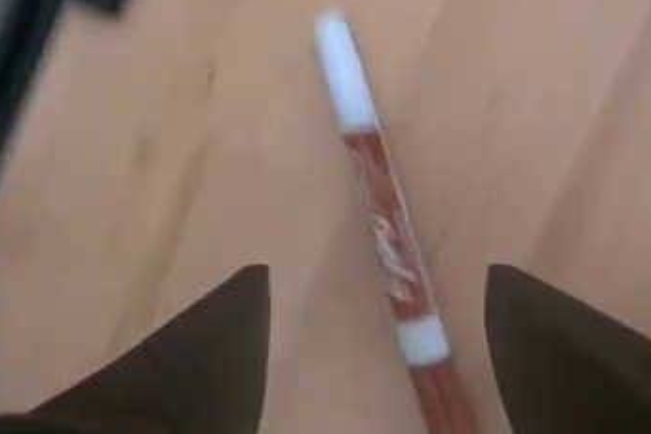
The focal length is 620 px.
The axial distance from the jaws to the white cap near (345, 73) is 6.5 cm.
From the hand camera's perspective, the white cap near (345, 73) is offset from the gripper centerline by 2.7 cm up.
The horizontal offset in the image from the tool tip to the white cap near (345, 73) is 0.6 cm to the left.
